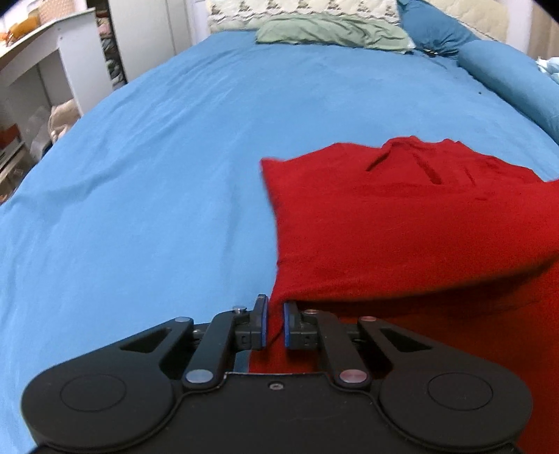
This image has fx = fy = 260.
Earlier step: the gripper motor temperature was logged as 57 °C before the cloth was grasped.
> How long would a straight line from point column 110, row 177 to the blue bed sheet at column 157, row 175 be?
6.7 cm.
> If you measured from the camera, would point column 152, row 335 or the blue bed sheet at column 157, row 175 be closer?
Point column 152, row 335.
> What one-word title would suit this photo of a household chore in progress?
Laundry
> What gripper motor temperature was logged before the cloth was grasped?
The logged gripper motor temperature was 57 °C.
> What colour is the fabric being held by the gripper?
The fabric held by the gripper is red.
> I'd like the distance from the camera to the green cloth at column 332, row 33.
74.3 cm.
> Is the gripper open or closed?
The gripper is closed, with its fingers pinching the cloth.
